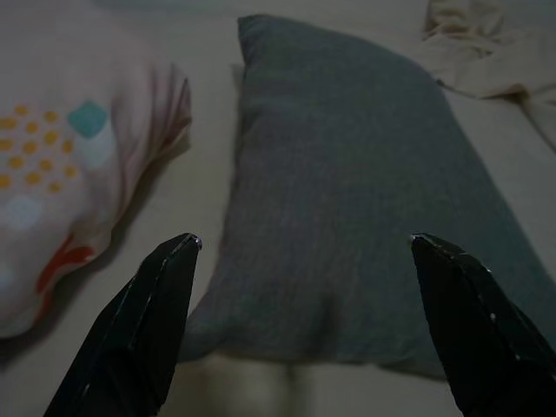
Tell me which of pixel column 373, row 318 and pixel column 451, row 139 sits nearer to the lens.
pixel column 373, row 318

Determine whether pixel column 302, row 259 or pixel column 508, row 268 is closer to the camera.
pixel column 302, row 259

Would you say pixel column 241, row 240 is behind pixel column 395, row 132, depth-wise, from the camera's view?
No

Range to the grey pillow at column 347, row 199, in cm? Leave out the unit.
22.6

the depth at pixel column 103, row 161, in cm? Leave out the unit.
22.8

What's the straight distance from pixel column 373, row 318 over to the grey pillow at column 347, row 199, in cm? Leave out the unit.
7.3

